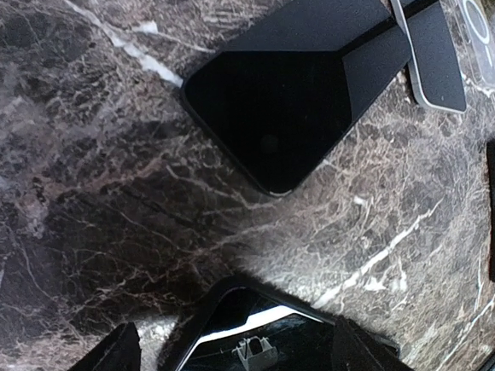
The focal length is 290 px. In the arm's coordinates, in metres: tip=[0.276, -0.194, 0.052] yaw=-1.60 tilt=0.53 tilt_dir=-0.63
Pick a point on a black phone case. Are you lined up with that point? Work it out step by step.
Black phone case: at (190, 332)
Going straight down, the gripper lands at: (216, 310)
Gap right in the image ≈ -0.011 m
Gap up in the image ≈ -0.014 m
Image right, in the arm's axes = (cos(yaw), sin(yaw)) = (cos(-1.60), sin(-1.60)) = (-0.029, -1.000)
Image up, in the arm's axes = (-sin(yaw), cos(yaw)) = (1.000, -0.029)
Move = gap right * image right + gap up * image up = -0.011 * (-0.029, -1.000) + (-0.014) * (1.000, -0.029) = (-0.014, 0.011) m
Target = tip + move = (0.276, -0.194) + (-0.014, 0.011) = (0.262, -0.183) m
Length of the move = sqrt((-0.014)^2 + 0.011^2) = 0.018 m
Lined up (within 0.02 m)? 0.018 < 0.02, so yes
